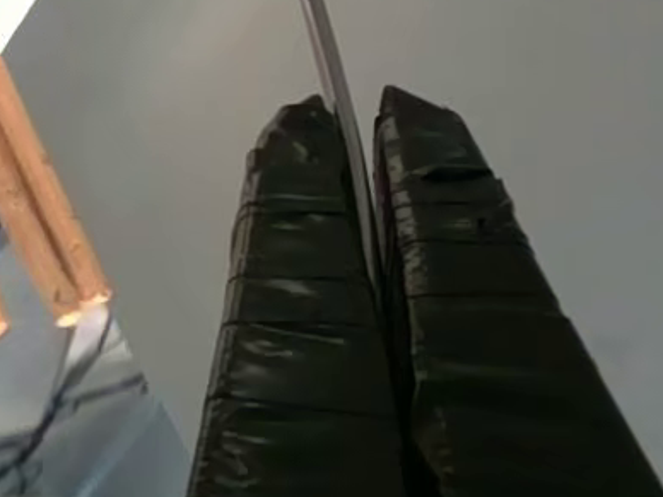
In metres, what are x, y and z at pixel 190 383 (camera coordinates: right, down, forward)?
(-0.041, 0.038, 0.314)

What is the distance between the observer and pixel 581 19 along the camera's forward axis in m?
0.219

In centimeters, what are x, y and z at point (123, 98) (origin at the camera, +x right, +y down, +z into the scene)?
(-6.1, -4.3, 31.6)

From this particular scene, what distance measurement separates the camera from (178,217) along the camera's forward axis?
304 millimetres

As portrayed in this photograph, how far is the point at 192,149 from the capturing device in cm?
30.1

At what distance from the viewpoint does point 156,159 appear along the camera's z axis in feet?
1.013

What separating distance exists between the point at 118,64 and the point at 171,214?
0.162 ft

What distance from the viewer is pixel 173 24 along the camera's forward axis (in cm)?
30.3

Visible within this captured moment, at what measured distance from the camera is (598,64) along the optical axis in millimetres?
216

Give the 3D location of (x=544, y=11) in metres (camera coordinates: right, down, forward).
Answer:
(0.042, -0.048, 0.226)

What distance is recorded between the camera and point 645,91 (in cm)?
20.9

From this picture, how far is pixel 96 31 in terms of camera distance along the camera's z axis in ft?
1.062

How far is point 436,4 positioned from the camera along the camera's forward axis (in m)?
0.245
